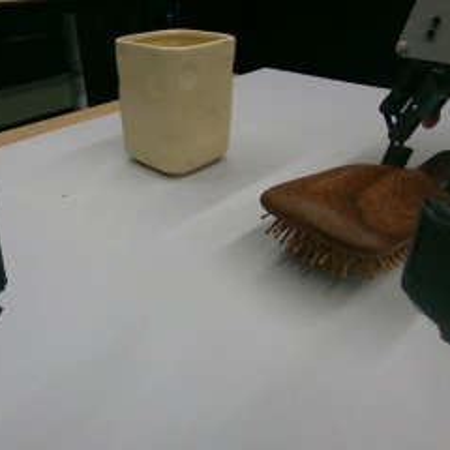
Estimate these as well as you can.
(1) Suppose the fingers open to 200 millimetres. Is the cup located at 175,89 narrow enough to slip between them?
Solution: yes
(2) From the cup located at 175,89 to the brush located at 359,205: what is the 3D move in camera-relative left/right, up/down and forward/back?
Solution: 111 millimetres right, 94 millimetres down, 72 millimetres back
